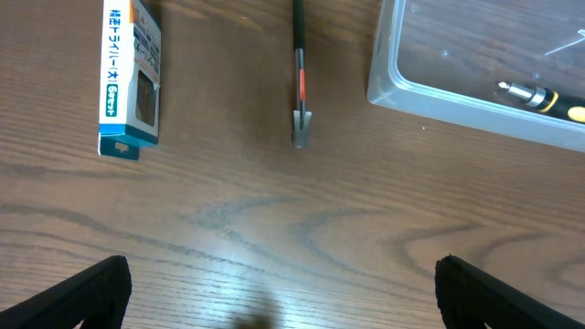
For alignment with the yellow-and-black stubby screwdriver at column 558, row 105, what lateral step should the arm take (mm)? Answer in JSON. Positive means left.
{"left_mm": -305}
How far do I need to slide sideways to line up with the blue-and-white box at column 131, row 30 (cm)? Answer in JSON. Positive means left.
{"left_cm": 13.8}
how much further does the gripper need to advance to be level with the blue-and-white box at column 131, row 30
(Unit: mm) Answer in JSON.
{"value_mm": 202}
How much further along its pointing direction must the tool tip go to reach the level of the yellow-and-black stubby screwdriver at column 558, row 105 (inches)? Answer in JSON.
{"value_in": 10.5}
